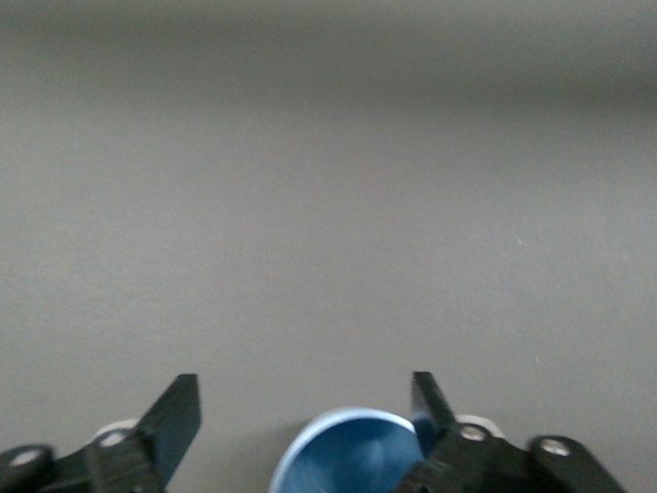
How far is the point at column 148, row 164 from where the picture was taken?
0.313 metres
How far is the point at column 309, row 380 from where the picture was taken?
0.273 metres
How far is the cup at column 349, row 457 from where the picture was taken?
0.253 metres
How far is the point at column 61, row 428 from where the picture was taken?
0.255 metres
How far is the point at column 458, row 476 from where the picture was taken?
0.086 metres
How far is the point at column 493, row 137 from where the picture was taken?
0.338 metres
